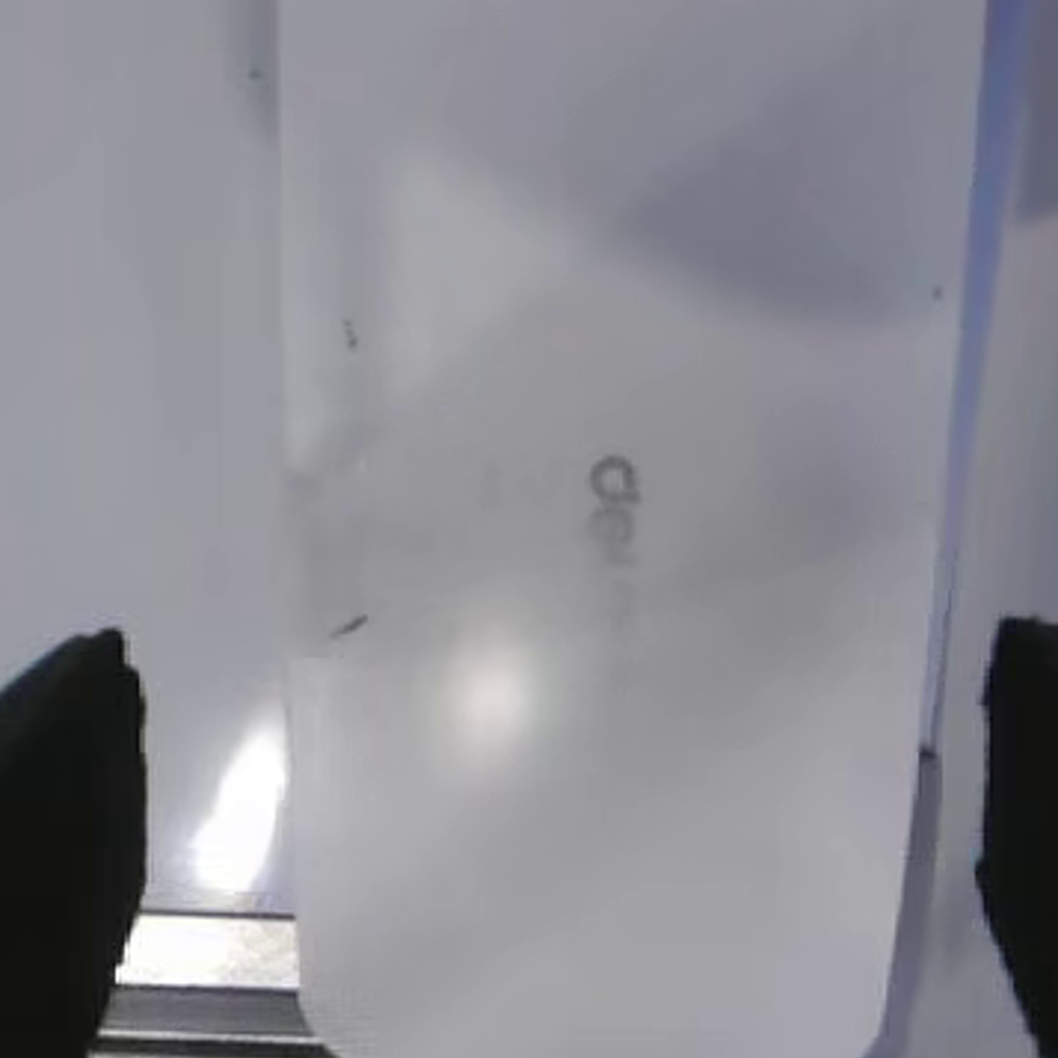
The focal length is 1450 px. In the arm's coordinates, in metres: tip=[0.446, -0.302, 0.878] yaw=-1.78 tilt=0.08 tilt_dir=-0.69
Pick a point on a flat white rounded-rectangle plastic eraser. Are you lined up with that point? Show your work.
Flat white rounded-rectangle plastic eraser: pixel (626, 440)
Spot straight below the gripper: (549, 629)
Offset right in the image ≈ 0.006 m
Offset up in the image ≈ 0.018 m
Image right, in the arm's axes = (cos(yaw), sin(yaw)) = (cos(-1.78), sin(-1.78)) = (-0.208, -0.978)
Image up, in the arm's axes = (-sin(yaw), cos(yaw)) = (0.978, -0.208)
Move = offset right × image right + offset up × image up = 0.006 × (-0.208, -0.978) + 0.018 × (0.978, -0.208) = (0.016, -0.010) m
New position = tip + move = (0.446, -0.302) + (0.016, -0.010) = (0.462, -0.312) m
Length of the move = √(0.016² + (-0.010)²) = 0.019 m
Lined up (within 0.02 m)? 0.019 < 0.02, so yes
